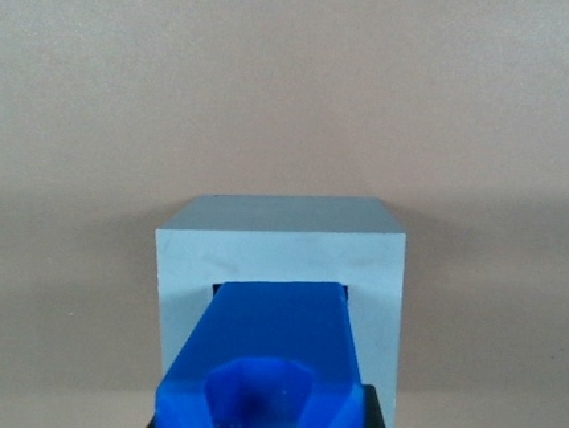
### Is it more than 12 cm from the camera to the spot at [457, 221]? Return a boolean.
True

### Depth of the spot at [421, 369] from the viewer?
Approximately 28 cm.

### Say whether the spot at [478, 119] is located less than 50 cm from the camera that shot this. Return a boolean.
True

